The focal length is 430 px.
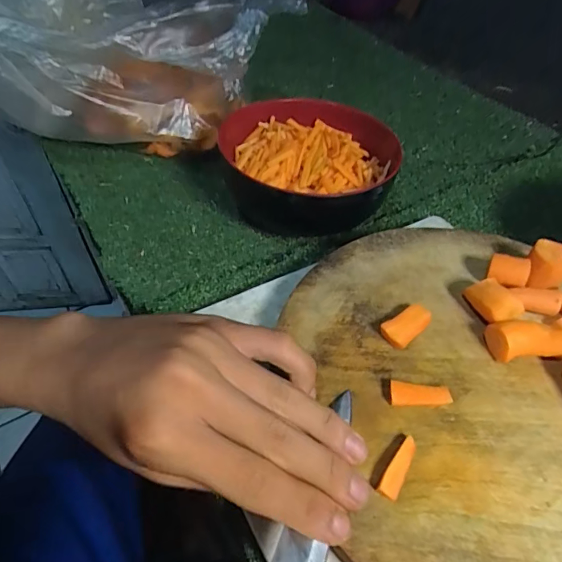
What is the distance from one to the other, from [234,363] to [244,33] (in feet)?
0.761

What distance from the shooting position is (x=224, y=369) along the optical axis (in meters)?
0.175

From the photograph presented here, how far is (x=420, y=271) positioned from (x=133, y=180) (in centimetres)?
26.3

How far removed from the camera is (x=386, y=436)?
20.7 centimetres

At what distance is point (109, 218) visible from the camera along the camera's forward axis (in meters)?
0.354

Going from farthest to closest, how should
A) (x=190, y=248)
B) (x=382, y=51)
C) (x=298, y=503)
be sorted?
(x=382, y=51)
(x=190, y=248)
(x=298, y=503)

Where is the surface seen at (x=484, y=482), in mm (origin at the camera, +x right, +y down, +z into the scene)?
(92, 91, 194)

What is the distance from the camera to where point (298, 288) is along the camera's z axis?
0.884ft

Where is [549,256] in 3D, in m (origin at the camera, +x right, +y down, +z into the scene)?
(0.166, -0.015, 0.266)

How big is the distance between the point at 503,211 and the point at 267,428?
12.39 inches

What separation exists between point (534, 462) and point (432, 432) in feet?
0.154

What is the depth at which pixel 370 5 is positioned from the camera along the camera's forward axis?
67.7 centimetres

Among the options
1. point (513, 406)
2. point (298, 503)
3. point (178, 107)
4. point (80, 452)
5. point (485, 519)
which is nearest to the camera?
point (298, 503)

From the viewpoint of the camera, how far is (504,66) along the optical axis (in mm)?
594

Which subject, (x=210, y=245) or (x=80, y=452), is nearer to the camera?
(x=210, y=245)

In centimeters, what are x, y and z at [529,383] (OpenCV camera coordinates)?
(13.3, 5.5, 23.0)

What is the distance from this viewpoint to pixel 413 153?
0.442 m

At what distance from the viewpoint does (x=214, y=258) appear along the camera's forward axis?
0.330 meters

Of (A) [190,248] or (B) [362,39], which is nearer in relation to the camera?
(A) [190,248]

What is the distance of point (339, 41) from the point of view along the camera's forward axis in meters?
0.635

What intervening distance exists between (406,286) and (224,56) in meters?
0.197

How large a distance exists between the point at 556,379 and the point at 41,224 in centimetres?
139.9
